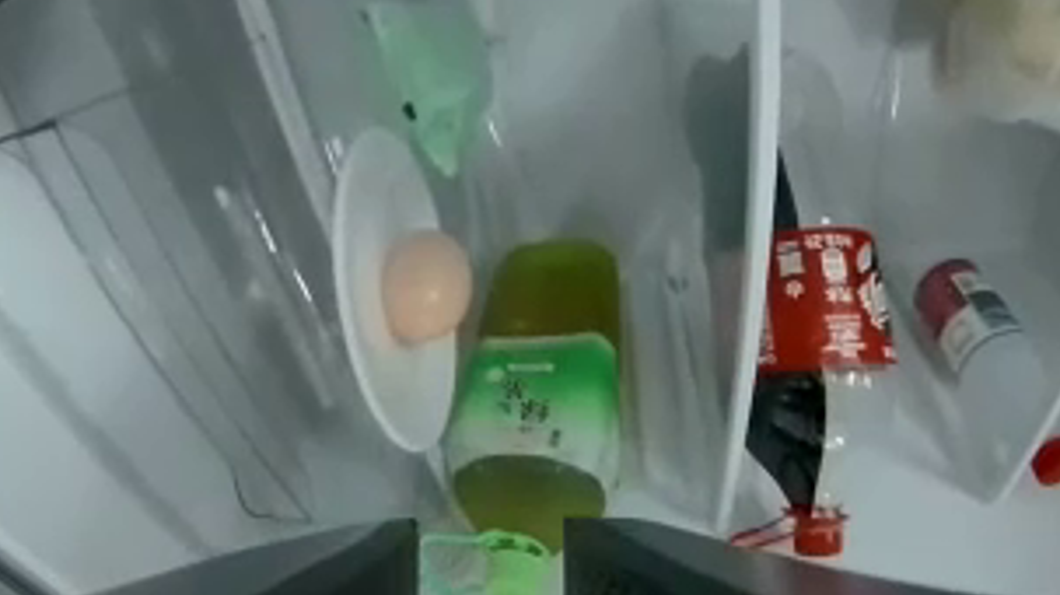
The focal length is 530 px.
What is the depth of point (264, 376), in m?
0.26
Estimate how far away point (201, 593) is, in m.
0.07
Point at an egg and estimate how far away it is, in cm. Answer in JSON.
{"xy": [421, 292], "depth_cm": 23.1}
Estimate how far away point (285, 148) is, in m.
0.20
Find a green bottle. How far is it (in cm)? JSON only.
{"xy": [533, 390], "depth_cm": 32.0}
